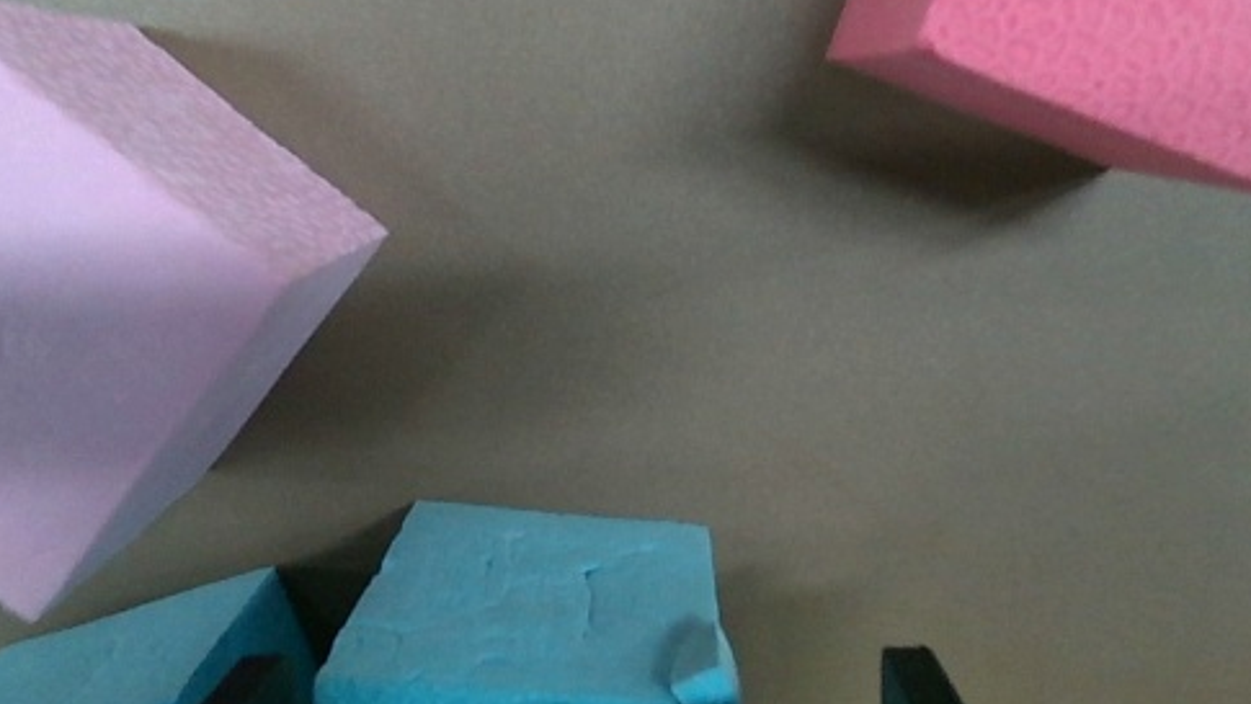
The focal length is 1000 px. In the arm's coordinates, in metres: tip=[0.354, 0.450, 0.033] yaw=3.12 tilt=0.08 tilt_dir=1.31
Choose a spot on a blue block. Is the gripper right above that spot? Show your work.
Blue block: at (524, 687)
Going straight down, the gripper lands at: (589, 663)
Error right in the picture ≈ -0.007 m
Error up in the picture ≈ 0.009 m, ignoring height (the point only appears below the landing spot because of the viewpoint)
Picture right, in the arm's axes = (cos(yaw), sin(yaw)) = (cos(3.12), sin(3.12)) = (-1.000, 0.022)
Picture up, in the arm's axes = (-sin(yaw), cos(yaw)) = (-0.022, -1.000)
Move = error right × picture right + error up × picture up = -0.007 × (-1.000, 0.022) + 0.009 × (-0.022, -1.000) = (0.007, -0.009) m
Goal = tip + move = (0.354, 0.450) + (0.007, -0.009) = (0.361, 0.441) m
Length of the move = √(0.007² + (-0.009)²) = 0.011 m
Lined up (within 0.02 m)? 0.011 < 0.02, so yes
